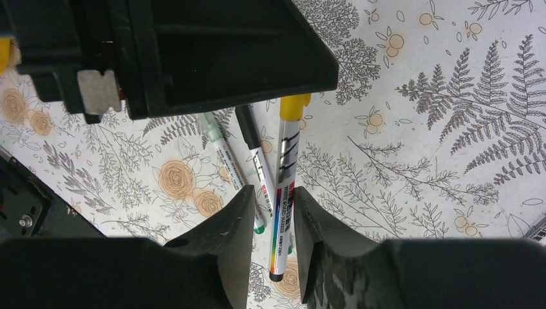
The separation between the fingertips and the translucent greenish pen cap seen at (211, 131) measures 121 millimetres.
